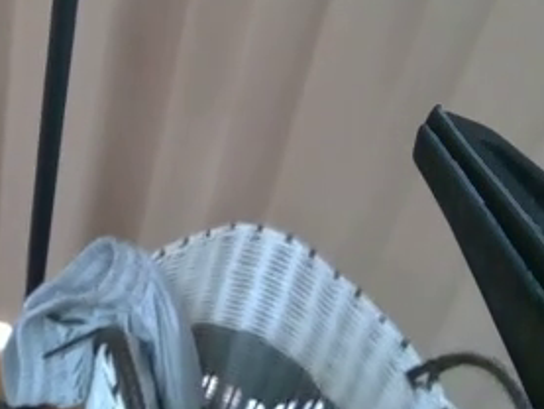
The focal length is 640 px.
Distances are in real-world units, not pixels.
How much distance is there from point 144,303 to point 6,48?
1.306 feet

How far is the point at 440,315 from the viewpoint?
1.099m

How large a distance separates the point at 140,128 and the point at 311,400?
14.97 inches

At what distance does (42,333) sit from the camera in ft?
1.700

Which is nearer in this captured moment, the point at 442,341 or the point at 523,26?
the point at 523,26

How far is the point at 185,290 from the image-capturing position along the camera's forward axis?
2.493 feet

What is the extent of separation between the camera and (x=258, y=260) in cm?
77.1

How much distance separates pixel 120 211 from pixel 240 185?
0.172 meters

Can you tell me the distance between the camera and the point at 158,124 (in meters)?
0.807

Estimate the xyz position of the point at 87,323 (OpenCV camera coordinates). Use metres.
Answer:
(-0.149, 0.097, 0.507)

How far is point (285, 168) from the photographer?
2.869ft

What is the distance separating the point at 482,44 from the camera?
2.610 ft

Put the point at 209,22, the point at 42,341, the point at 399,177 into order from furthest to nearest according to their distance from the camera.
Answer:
1. the point at 399,177
2. the point at 209,22
3. the point at 42,341

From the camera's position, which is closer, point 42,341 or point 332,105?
point 42,341

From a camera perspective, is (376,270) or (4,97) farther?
(376,270)

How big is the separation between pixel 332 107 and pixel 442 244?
0.301 meters

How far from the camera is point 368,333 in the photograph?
0.668 metres

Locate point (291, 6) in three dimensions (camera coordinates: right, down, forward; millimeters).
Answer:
(21, -225, 732)

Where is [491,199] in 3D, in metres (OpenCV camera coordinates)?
(0.054, -0.002, 0.176)

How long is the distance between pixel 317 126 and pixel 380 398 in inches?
13.33

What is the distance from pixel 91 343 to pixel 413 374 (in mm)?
292

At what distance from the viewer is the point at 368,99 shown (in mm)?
823

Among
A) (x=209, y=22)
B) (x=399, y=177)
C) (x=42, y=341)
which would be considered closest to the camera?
(x=42, y=341)
